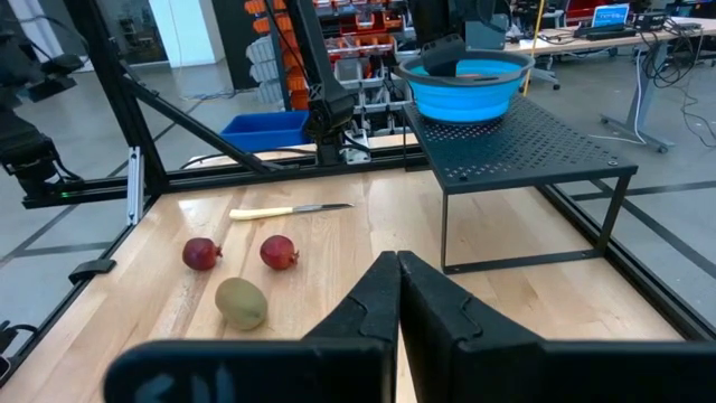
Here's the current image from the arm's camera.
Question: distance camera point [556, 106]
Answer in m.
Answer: 3.33 metres.

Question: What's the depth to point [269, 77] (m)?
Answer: 2.63 metres.

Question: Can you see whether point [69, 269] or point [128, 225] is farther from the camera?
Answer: Point [69, 269].

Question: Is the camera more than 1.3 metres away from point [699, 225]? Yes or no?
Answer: Yes.

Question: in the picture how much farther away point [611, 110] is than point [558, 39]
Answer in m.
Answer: 0.92 metres.

